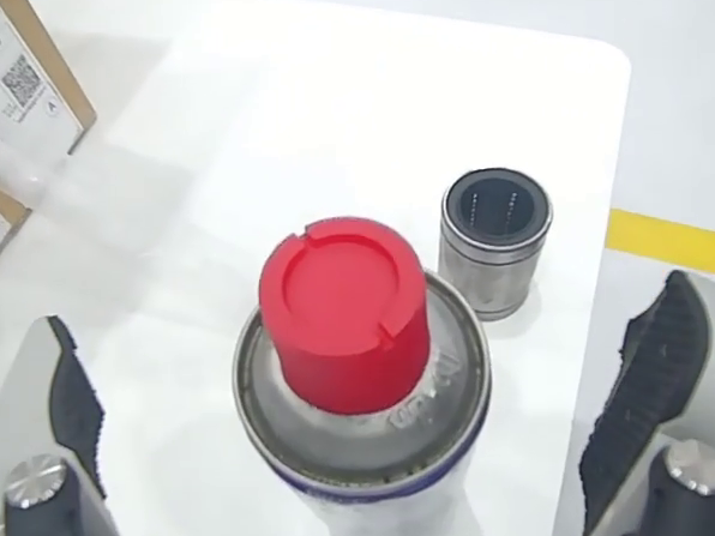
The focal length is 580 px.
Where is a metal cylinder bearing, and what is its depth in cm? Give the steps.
Pixel: (494, 240)
Endpoints: (440, 225), (539, 258)
Size in the image = sqrt((539 - 440)**2 + (258 - 225)**2) = 104 px
Real size ~ 5.0 cm
Depth = focal length * real size / size in the image = 580 * 5.0 / 104 = 27.9 cm
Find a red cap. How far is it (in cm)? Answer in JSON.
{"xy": [359, 385], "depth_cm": 11.4}
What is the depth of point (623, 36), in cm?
148.0
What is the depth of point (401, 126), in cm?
40.4
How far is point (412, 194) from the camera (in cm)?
37.2
